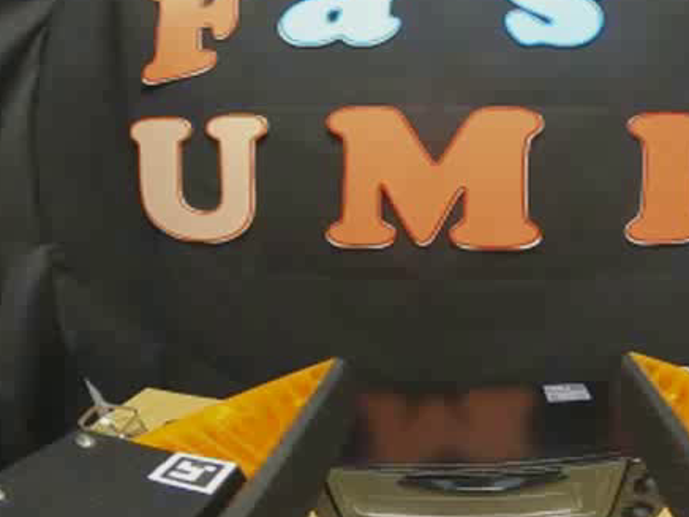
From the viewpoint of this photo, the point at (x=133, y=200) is 37.5 inches away.
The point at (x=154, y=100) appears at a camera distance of 35.8 inches.
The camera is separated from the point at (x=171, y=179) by 36.3 inches.
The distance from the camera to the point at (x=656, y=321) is 29.7 inches.
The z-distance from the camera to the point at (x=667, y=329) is 29.6 inches.
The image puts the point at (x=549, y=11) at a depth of 28.1 inches.
